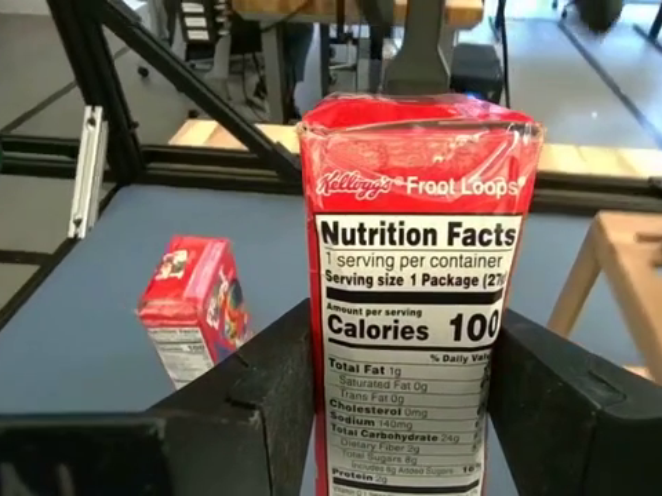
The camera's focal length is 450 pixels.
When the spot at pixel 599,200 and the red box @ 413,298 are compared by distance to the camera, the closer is the red box @ 413,298.
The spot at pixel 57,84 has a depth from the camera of 286 cm.
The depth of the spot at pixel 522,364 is 8 cm.
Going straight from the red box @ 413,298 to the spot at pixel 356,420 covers 3 cm.
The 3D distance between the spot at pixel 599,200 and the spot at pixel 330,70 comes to 235 cm.
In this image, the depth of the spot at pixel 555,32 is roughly 375 cm.
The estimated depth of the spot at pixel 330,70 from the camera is 264 cm.
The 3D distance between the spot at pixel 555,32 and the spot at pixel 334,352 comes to 458 cm.
